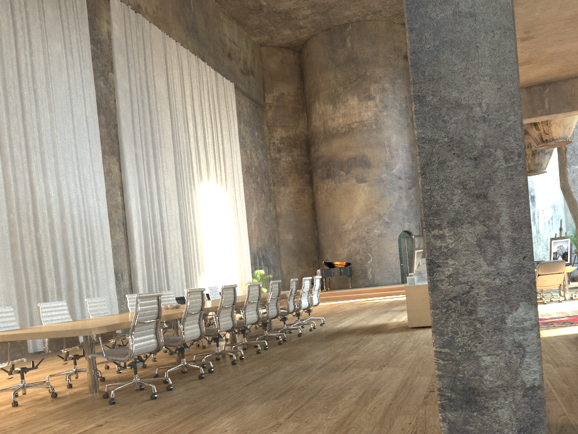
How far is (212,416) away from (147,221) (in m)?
11.2

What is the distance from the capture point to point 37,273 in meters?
10.9

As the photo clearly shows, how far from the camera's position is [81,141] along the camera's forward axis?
12.9 meters

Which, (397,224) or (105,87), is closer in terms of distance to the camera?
(105,87)

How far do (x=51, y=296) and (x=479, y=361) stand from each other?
1051 cm

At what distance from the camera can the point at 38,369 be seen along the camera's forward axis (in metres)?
8.30

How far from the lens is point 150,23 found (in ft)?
55.0

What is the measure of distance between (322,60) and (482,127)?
23.8 meters

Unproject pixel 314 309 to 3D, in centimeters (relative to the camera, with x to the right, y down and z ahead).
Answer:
(79, 288, 1713)

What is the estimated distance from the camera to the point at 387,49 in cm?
2481

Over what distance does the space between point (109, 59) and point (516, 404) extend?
1448 cm

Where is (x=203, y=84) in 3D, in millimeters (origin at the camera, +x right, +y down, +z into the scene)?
(-2893, -4416, 19550)

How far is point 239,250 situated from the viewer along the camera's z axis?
67.2ft

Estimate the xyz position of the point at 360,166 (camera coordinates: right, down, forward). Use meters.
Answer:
(3.07, -2.12, 24.18)

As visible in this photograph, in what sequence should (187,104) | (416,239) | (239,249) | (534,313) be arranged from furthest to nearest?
1. (416,239)
2. (239,249)
3. (187,104)
4. (534,313)

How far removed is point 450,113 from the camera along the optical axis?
2502mm

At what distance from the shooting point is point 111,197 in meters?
13.9

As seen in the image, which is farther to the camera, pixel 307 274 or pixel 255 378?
pixel 307 274

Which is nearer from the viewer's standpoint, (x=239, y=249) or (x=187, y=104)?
(x=187, y=104)

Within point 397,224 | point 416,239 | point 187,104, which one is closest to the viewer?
point 187,104

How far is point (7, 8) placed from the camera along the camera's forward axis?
1144cm

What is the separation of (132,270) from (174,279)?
74.0 inches

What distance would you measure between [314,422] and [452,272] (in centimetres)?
185
